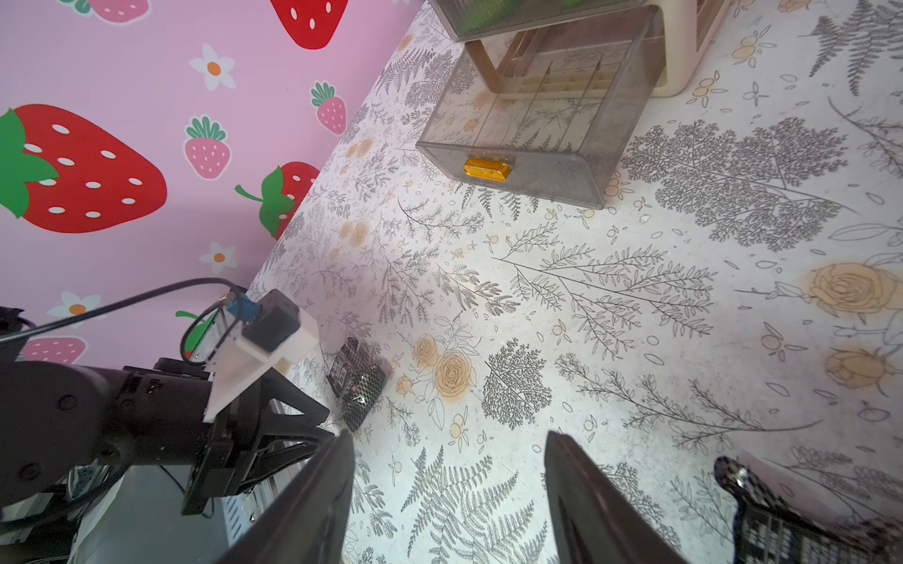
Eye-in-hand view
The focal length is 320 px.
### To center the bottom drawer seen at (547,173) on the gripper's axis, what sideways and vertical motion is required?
right by 7.9 centimeters, then up by 4.4 centimeters

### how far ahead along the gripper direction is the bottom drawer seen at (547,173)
19.9 centimeters

